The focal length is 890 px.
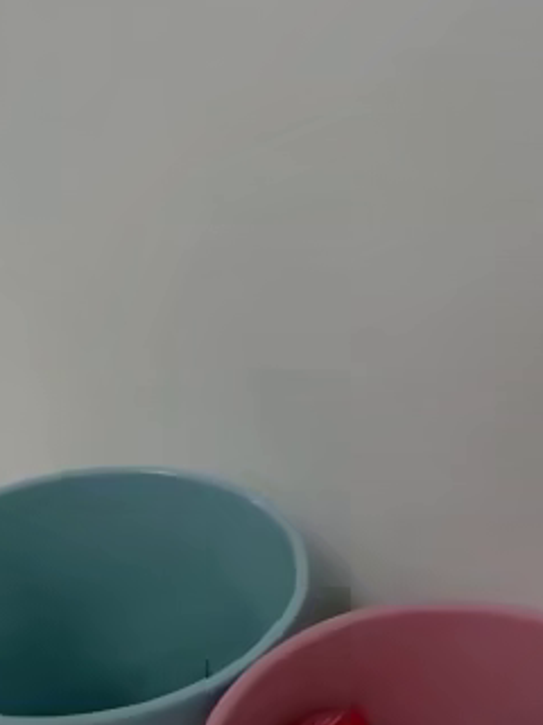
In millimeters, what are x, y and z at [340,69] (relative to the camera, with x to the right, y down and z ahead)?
(25, -108, 328)

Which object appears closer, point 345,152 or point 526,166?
point 526,166

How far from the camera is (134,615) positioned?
0.42m

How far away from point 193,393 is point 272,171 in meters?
0.13

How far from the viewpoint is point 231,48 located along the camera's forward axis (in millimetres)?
366

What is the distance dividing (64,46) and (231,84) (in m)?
0.12

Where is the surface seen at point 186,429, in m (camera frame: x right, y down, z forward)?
(-0.042, 0.034, 0.451)

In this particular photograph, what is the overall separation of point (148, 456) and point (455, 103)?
265mm

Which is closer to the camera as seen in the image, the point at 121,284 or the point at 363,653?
the point at 363,653

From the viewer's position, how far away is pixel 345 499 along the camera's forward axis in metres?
0.38

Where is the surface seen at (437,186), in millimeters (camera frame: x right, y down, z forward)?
(58, -61, 309)

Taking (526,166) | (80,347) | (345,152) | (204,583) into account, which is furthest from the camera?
(80,347)

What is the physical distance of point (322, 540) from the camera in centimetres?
39.7

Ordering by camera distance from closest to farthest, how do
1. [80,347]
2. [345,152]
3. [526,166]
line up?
[526,166] < [345,152] < [80,347]

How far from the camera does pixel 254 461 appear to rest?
16.46 inches

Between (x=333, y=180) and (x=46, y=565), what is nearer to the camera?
(x=333, y=180)

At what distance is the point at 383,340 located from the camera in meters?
0.34

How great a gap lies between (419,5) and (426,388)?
13.5 cm

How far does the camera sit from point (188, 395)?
0.44 m

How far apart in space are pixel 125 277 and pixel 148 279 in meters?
0.02

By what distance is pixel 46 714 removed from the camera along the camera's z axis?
415 mm

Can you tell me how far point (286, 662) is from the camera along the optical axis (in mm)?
294

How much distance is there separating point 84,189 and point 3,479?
0.25 metres
